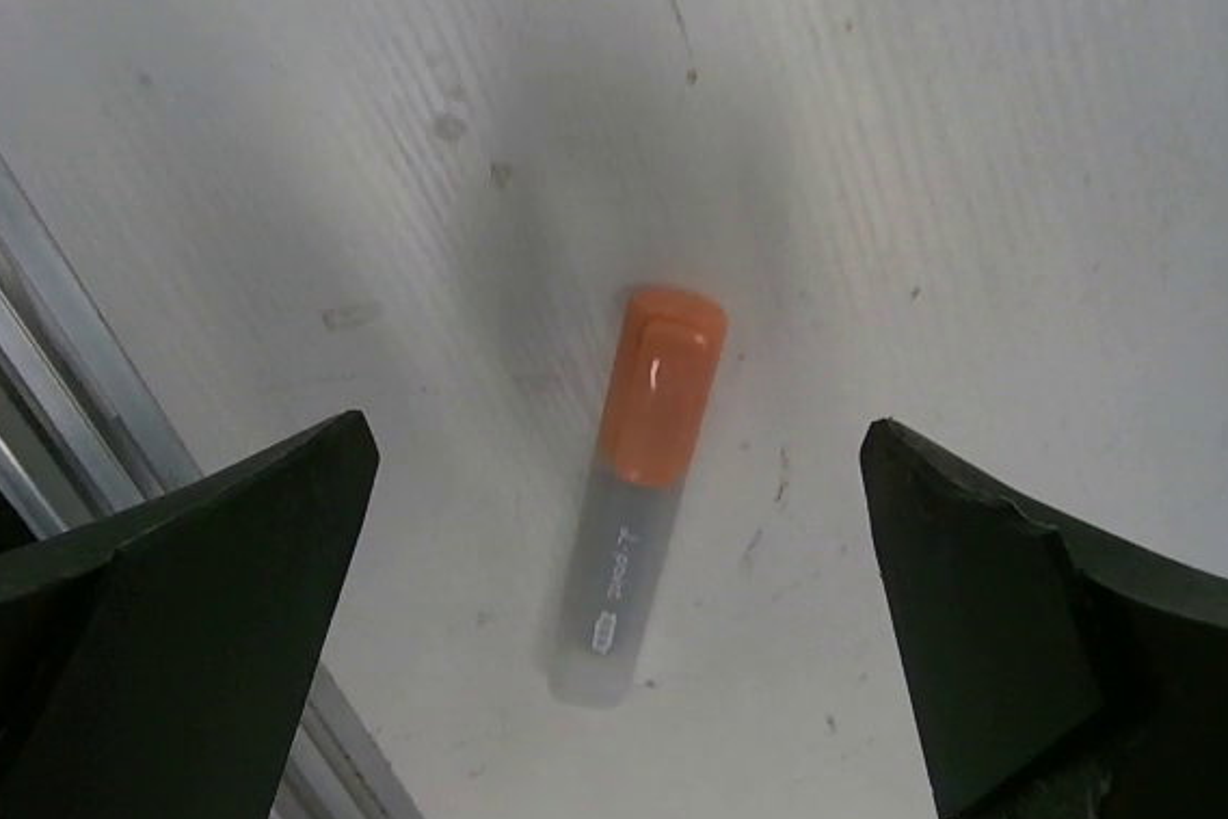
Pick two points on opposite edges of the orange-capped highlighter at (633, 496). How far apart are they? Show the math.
Physical size ≈ 2.3 cm
Edge pixels: (587, 487), (678, 506)
Size in pixels = √((678 − 587)² + (506 − 487)²) = 93 px
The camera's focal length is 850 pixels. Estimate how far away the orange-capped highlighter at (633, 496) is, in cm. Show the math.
Depth = focal length × physical size / size in pixels = 850 × 2.3 / 93 = 21.0 cm
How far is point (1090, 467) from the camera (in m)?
0.216
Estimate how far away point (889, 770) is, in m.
0.253
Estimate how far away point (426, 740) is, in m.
0.252
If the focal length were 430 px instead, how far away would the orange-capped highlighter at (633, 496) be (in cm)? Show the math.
Depth = focal length × physical size / size in pixels = 430 × 2.3 / 93 = 10.6 cm
